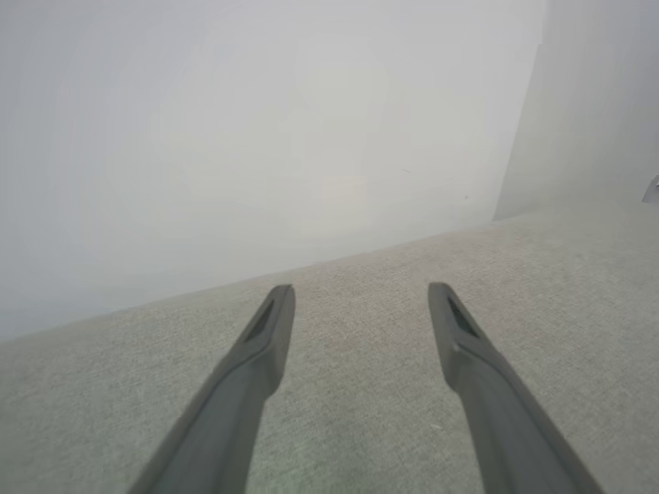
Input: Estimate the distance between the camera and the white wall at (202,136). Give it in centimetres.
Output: approx. 39.4 cm
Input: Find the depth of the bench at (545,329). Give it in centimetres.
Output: approx. 21.3 cm
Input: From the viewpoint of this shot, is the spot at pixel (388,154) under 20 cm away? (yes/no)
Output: no
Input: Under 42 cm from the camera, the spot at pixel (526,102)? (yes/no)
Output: no
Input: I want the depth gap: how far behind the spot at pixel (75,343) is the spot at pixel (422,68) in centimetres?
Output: approx. 22.8 cm
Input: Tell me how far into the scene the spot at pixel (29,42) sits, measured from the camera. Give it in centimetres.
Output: approx. 29.2 cm
